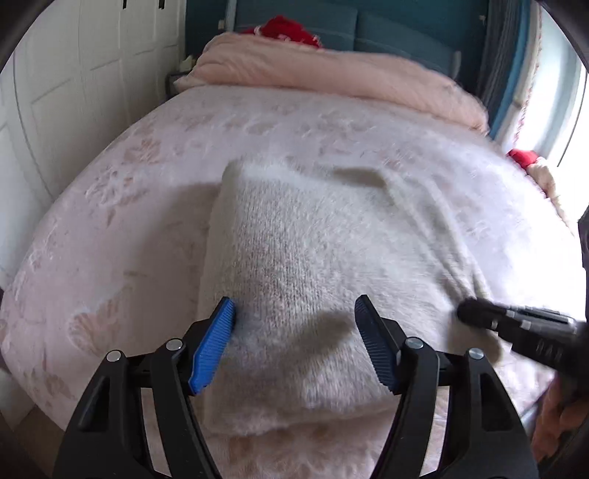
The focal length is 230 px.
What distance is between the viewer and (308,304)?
11.9cm

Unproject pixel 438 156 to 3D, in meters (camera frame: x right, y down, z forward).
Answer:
(0.379, -0.224, 0.481)

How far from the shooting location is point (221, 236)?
6.01 inches

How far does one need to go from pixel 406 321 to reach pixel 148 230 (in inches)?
9.71

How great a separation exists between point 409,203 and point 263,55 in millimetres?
852

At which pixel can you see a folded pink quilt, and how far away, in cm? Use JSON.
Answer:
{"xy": [331, 73], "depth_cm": 70.4}

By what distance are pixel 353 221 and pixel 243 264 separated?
0.09m

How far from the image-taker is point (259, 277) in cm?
12.7

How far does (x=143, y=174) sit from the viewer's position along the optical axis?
26.6 centimetres

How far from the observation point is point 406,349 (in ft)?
0.22

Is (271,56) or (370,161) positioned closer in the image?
(370,161)

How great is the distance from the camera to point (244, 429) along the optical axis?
3.35 inches

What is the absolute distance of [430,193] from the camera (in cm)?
21.5

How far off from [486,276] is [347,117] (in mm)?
505

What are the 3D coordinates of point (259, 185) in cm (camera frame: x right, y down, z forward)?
(-2.8, -4.5, 17.8)

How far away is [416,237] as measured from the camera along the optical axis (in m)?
0.17

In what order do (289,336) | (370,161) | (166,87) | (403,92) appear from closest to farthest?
(289,336) < (370,161) < (403,92) < (166,87)

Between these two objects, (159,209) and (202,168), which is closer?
(159,209)
